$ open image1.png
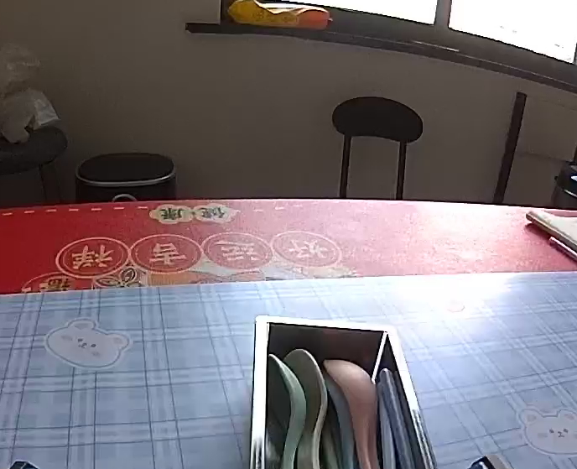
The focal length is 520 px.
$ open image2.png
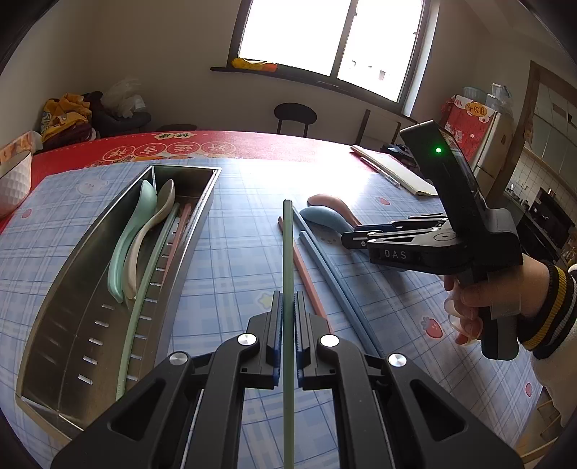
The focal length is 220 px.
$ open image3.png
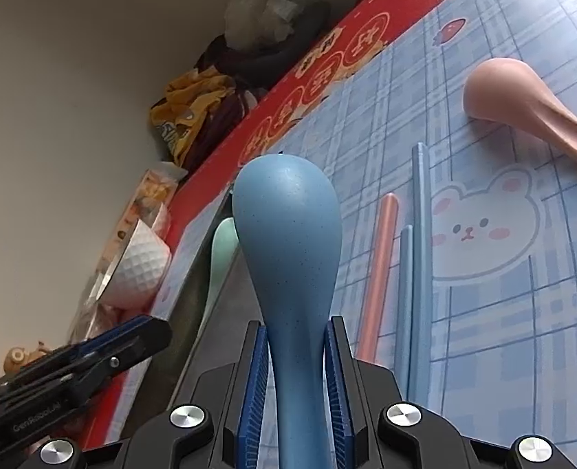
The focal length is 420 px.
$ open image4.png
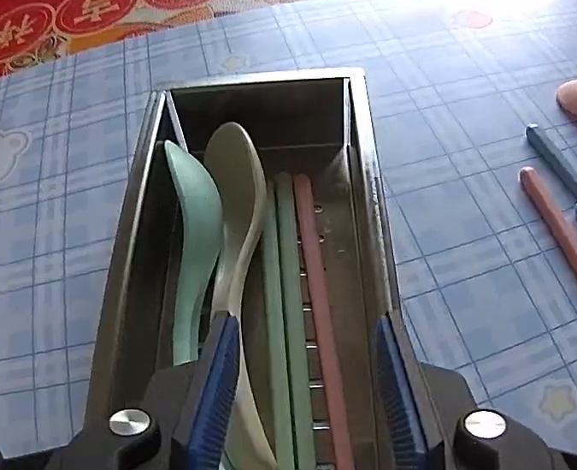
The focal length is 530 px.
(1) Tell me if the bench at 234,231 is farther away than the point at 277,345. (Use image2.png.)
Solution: Yes
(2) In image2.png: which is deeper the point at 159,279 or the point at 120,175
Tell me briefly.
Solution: The point at 120,175 is farther.
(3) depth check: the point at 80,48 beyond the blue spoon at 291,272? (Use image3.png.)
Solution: Yes
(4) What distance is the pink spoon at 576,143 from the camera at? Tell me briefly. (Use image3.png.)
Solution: The pink spoon at 576,143 sits about 121 millimeters away.
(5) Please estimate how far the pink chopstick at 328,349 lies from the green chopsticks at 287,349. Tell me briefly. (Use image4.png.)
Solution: Just about 15 millimeters.
